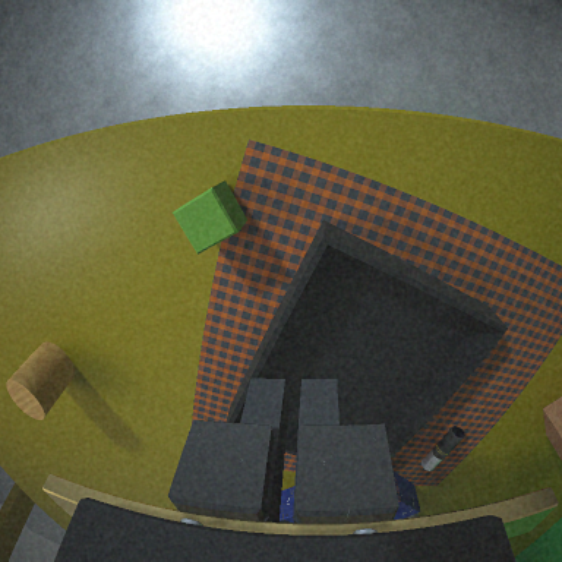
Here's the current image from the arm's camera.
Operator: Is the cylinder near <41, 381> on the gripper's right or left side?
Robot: left
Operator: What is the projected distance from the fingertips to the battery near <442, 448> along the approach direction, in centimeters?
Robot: 7.9
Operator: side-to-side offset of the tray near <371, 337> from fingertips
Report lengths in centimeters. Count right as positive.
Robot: +3.8
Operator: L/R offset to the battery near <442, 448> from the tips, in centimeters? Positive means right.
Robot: +10.8
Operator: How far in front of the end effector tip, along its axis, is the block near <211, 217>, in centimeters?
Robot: 6.7
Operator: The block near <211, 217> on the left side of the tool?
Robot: yes
